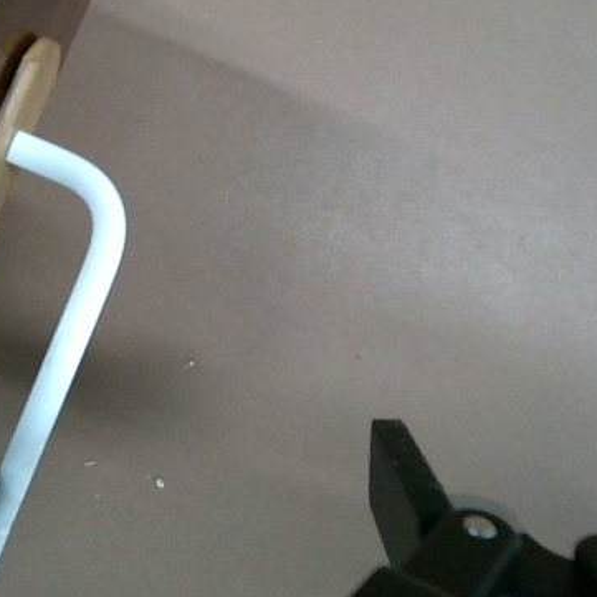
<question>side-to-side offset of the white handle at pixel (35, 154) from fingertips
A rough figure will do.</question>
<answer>left 3cm</answer>
